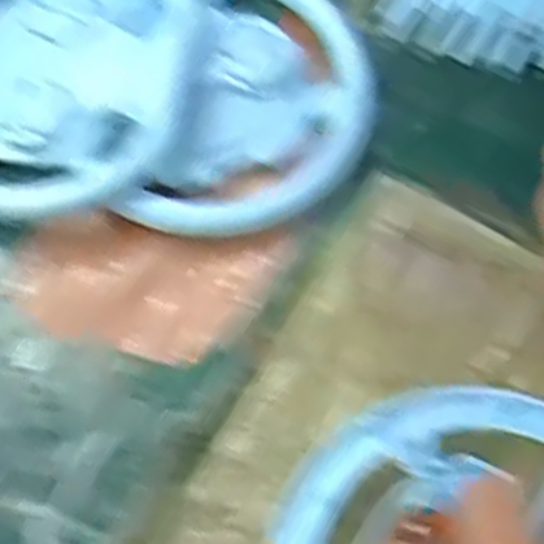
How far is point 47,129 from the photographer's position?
1.064 feet

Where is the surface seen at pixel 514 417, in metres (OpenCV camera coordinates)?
(0.061, 0.036, 0.276)

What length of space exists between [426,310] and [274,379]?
0.050 meters

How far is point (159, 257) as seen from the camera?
32.9 centimetres

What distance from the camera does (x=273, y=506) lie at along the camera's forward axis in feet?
0.924

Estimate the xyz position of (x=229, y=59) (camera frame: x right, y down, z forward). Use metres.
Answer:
(-0.014, -0.071, 0.345)

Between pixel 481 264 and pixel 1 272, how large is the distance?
0.481 feet

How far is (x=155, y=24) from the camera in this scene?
34.1cm

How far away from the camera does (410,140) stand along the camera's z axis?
35.7 cm

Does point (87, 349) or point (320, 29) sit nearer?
point (87, 349)

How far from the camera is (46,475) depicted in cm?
30.2

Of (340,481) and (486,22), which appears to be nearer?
(340,481)

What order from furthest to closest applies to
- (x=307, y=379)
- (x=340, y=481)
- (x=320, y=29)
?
(x=320, y=29) > (x=307, y=379) > (x=340, y=481)

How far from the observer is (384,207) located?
31.7 cm

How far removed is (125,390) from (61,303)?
3.4cm

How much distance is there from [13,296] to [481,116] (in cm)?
16.8

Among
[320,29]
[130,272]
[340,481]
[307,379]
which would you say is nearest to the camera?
[340,481]

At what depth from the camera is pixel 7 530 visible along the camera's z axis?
11.58 inches

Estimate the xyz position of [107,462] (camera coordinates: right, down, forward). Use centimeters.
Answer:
(-4.8, 5.5, 30.6)

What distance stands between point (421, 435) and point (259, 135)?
119 millimetres

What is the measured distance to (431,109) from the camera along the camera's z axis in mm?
360

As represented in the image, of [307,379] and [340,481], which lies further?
[307,379]

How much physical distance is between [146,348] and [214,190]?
0.190 ft
